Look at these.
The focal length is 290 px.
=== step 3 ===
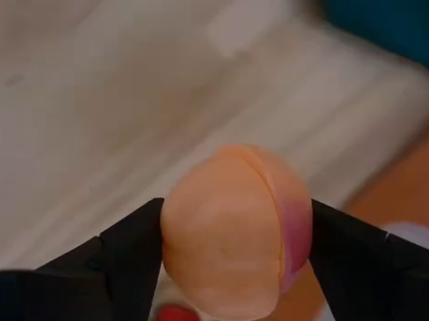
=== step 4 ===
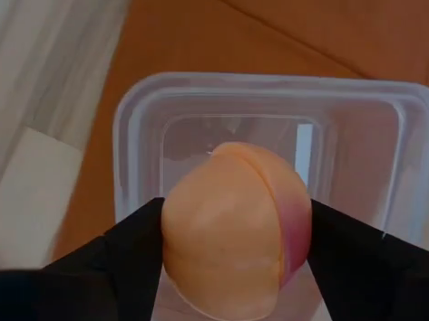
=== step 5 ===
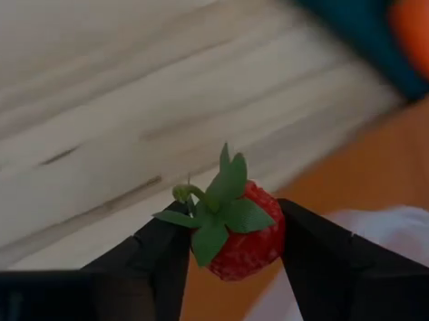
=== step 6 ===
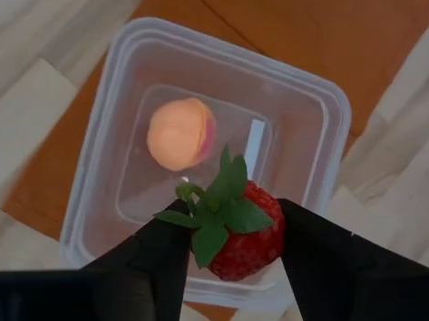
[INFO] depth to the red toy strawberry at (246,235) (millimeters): 86
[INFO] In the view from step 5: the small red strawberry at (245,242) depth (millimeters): 85
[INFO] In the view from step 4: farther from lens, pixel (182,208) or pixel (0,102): pixel (0,102)
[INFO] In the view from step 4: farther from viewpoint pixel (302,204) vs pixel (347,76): pixel (347,76)
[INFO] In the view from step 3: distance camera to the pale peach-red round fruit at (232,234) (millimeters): 81
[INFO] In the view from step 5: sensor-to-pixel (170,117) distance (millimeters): 192
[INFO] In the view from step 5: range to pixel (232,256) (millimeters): 86
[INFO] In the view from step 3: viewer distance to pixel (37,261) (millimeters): 176
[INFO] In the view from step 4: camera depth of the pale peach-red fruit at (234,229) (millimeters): 79
